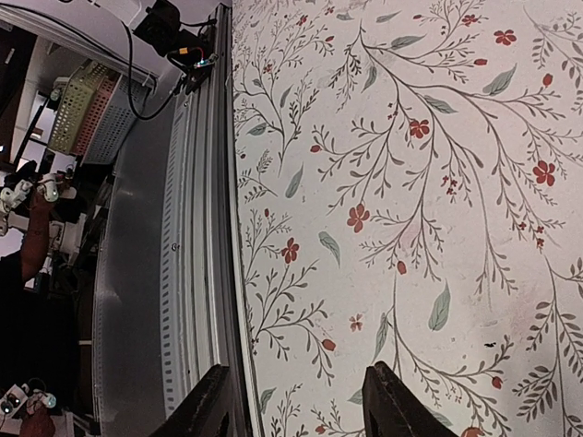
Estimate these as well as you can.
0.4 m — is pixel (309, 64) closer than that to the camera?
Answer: yes
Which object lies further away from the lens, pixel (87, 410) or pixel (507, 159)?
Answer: pixel (87, 410)
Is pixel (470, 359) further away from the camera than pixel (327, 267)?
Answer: no
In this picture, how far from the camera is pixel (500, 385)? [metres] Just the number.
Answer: 0.117
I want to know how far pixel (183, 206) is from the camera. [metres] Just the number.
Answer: 0.396
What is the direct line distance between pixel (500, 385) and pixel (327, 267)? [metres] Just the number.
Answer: 0.135
